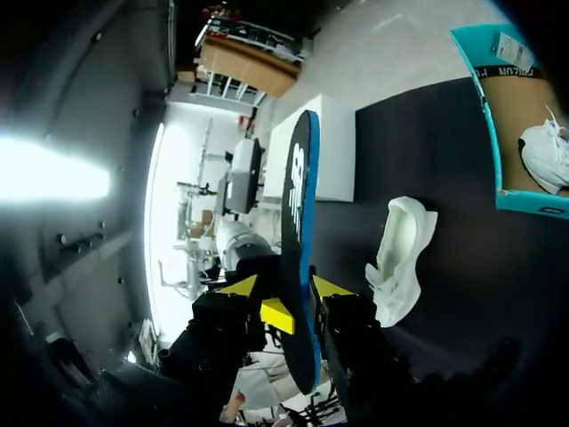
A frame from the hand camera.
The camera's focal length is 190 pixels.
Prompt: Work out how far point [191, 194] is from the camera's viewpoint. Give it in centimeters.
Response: 153.7 cm.

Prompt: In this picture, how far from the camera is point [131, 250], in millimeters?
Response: 3620 mm.

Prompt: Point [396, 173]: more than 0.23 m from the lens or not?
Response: Yes.

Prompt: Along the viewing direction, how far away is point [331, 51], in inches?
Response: 72.5 in.

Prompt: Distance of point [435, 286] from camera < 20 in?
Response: Yes.

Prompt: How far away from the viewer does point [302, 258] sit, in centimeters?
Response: 10.2 cm.

